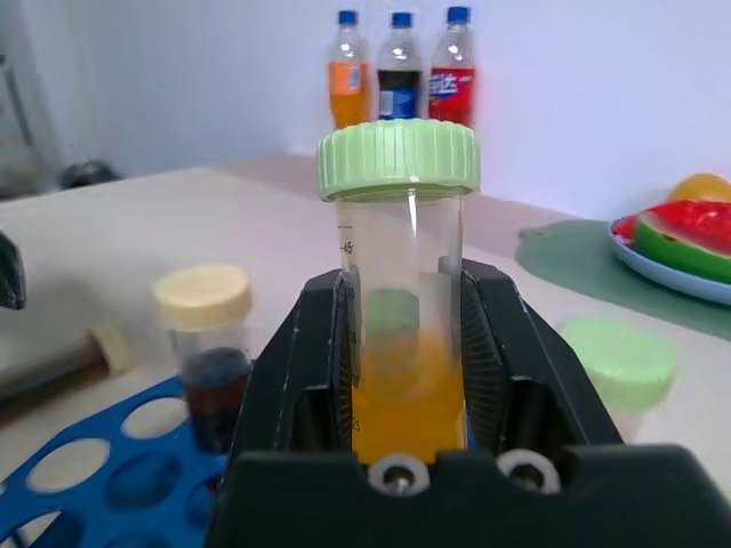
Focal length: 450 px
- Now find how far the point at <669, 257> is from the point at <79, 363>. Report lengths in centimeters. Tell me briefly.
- Looks like 47.2 cm.
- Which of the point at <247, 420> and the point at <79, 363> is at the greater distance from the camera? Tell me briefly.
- The point at <79, 363> is the farther one.
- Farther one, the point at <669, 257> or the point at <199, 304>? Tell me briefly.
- The point at <669, 257> is more distant.
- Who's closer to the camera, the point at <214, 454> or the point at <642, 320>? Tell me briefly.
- The point at <214, 454> is nearer.
